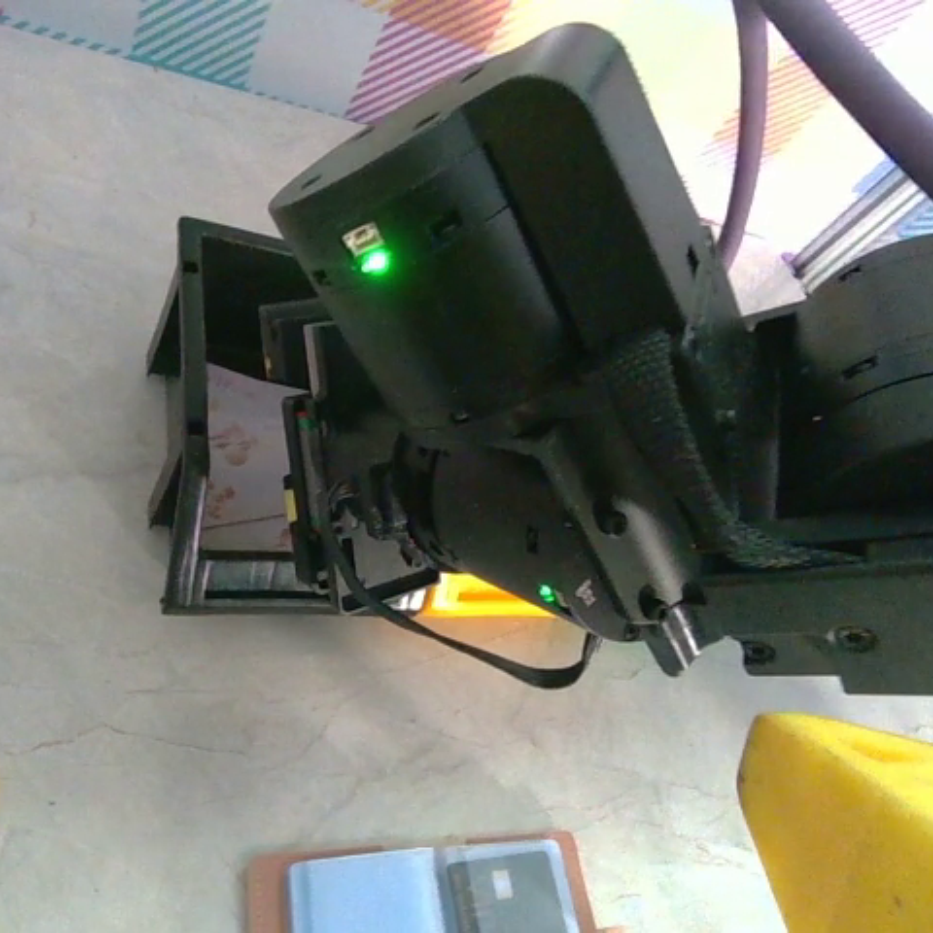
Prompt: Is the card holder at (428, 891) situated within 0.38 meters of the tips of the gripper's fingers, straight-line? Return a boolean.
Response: True

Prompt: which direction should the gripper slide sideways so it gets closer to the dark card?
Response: Right

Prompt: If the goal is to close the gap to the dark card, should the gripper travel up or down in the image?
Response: Down

